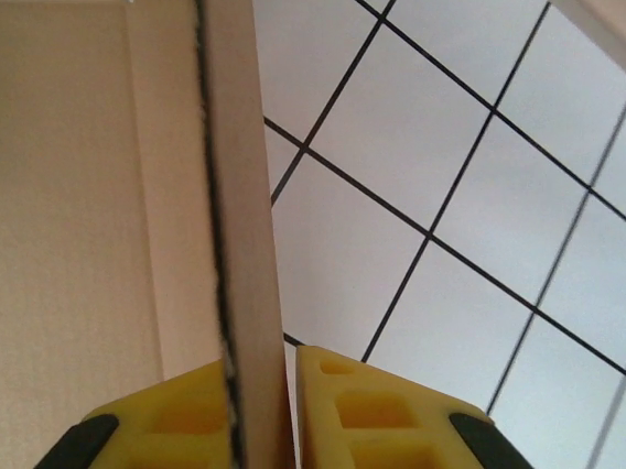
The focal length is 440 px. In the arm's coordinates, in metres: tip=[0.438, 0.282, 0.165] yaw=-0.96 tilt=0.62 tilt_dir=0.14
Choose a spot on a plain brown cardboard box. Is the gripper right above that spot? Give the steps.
Plain brown cardboard box: at (68, 279)
Where the gripper would land: (196, 295)
Error right in the image ≈ -0.062 m
Error up in the image ≈ 0.012 m
Image right, in the arm's axes = (cos(yaw), sin(yaw)) = (cos(-0.96), sin(-0.96)) = (0.574, -0.819)
Image up, in the arm's axes = (-sin(yaw), cos(yaw)) = (0.819, 0.574)
Move = error right × image right + error up × image up = -0.062 × (0.574, -0.819) + 0.012 × (0.819, 0.574) = (-0.026, 0.058) m
Target = tip + move = (0.438, 0.282) + (-0.026, 0.058) = (0.412, 0.340) m
Distance to move = √((-0.026)² + 0.058²) = 0.064 m
Lined up (within 0.02 m)? 0.064 ≥ 0.02, so no
